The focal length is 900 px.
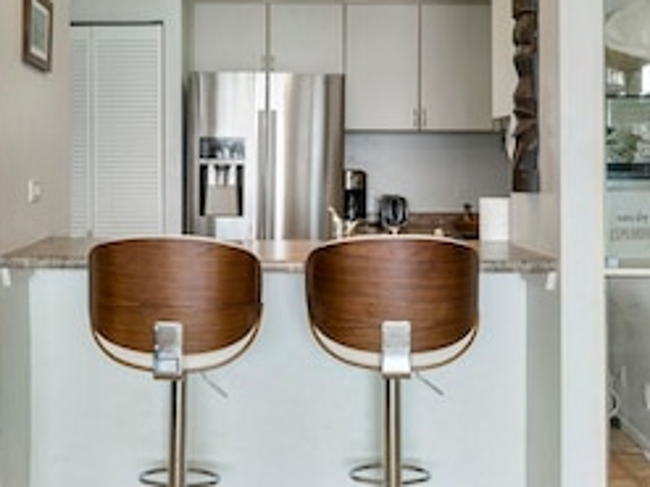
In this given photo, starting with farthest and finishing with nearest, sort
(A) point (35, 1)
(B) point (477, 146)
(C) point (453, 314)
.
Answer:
(B) point (477, 146) > (A) point (35, 1) > (C) point (453, 314)

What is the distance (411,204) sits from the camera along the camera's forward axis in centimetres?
554

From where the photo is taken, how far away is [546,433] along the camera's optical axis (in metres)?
2.66

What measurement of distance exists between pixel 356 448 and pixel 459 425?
33 centimetres

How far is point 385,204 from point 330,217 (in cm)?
52

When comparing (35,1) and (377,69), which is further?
(377,69)

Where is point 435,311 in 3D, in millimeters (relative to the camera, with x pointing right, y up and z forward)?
(277, -170, 2305)

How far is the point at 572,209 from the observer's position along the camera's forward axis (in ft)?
8.23

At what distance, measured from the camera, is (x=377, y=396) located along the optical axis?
2.83 meters

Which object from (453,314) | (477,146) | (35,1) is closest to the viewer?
(453,314)

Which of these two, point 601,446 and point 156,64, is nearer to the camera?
point 601,446

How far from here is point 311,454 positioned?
2854mm

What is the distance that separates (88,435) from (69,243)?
0.62m

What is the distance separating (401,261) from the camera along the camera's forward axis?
227cm

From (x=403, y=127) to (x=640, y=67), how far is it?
102 inches

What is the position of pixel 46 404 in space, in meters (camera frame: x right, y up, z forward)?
(-0.88, -0.50, 2.81)

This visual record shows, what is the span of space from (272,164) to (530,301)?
2301 millimetres

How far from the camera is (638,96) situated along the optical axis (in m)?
2.56

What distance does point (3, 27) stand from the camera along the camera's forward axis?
248 cm

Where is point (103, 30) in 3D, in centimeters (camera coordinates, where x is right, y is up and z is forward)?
(-118, 114, 467)

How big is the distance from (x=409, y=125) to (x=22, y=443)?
303 centimetres

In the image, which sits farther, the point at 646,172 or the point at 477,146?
the point at 477,146

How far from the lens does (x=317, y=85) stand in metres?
4.84
